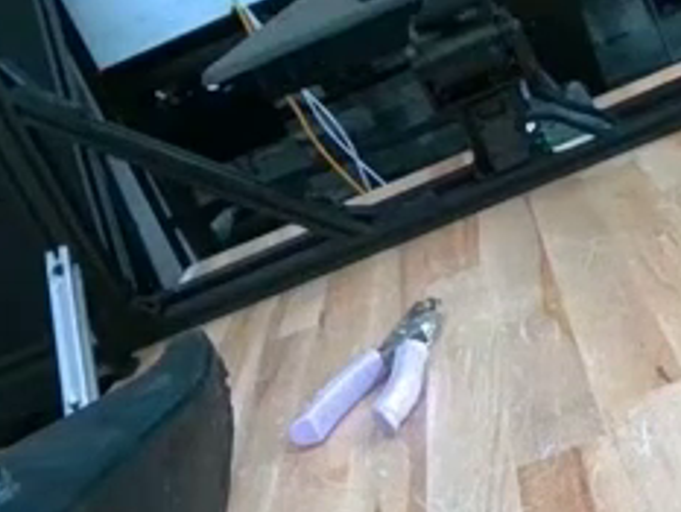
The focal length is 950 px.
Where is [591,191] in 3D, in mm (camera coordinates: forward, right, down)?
(700, 191, -49)

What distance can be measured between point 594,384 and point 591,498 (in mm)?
87

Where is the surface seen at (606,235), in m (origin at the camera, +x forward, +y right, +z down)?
(0.617, 0.178, -0.014)

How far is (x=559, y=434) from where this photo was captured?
0.439 metres

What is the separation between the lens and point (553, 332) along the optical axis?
20.96 inches

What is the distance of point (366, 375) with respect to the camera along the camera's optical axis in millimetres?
577

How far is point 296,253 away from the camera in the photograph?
33.34 inches

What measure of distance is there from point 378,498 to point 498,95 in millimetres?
396

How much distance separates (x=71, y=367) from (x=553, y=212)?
0.395 meters

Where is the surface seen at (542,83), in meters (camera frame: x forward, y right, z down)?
(0.793, 0.174, -0.147)

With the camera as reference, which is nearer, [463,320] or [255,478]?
[255,478]

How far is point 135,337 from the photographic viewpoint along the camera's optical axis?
2.790 feet

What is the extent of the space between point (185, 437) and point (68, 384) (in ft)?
2.318

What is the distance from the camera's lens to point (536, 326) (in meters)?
0.546

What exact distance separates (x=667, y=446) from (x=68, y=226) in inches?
21.96

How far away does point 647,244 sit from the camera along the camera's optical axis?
580 mm

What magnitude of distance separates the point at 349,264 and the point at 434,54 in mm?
190

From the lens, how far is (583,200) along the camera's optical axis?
691 millimetres

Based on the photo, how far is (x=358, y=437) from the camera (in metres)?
0.526
